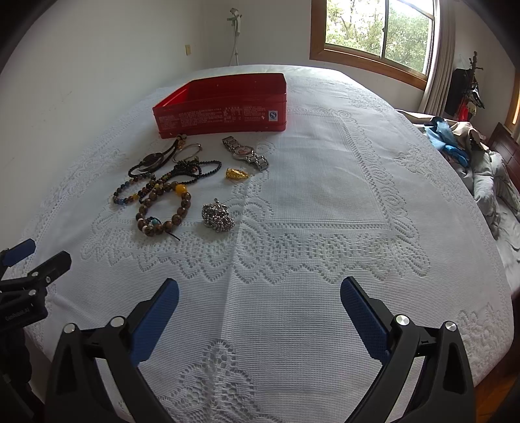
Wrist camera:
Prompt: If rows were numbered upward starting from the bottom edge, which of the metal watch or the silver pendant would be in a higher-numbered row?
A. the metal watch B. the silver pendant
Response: A. the metal watch

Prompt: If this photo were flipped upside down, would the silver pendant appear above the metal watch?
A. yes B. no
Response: A. yes

